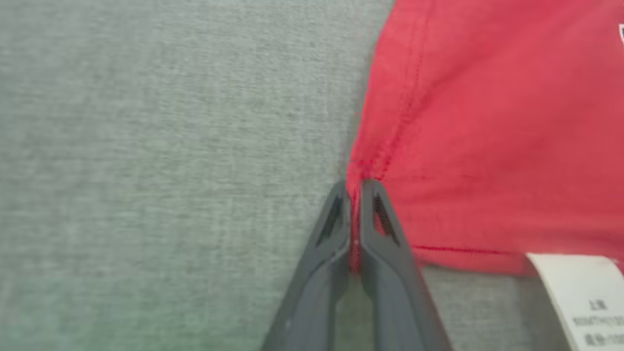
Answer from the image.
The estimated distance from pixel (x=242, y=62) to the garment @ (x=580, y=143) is 5.4 in.
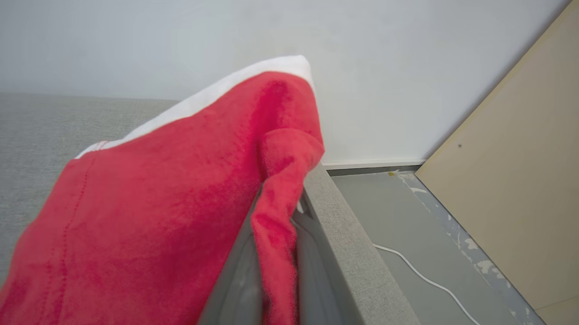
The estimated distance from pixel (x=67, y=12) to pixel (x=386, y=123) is 26.8 in.
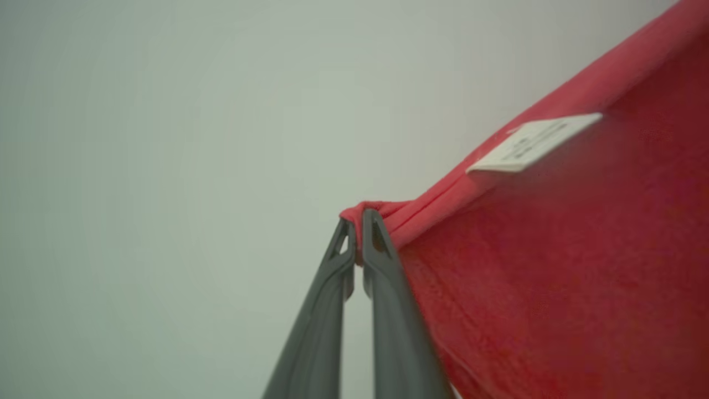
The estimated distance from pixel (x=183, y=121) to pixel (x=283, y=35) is 6.5 in.
